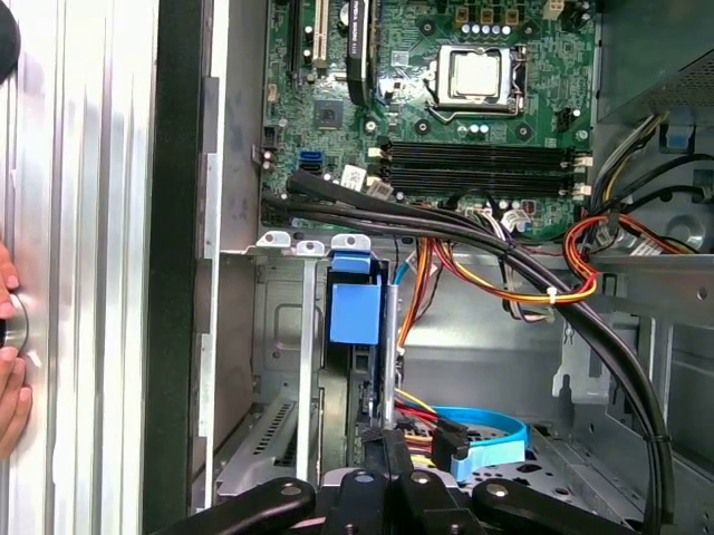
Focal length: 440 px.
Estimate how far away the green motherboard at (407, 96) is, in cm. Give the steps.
Actual size ≈ 24.6 cm
Opposite edges: (266, 96), (591, 96)
Size in the image = 591 − 266 = 325 px
Distance from the camera = focal length × actual size ÷ size in the image = 440 × 24.6 ÷ 325 = 33.3 cm
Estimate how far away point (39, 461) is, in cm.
36.4
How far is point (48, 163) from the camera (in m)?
0.360
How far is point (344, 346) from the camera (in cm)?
19.8
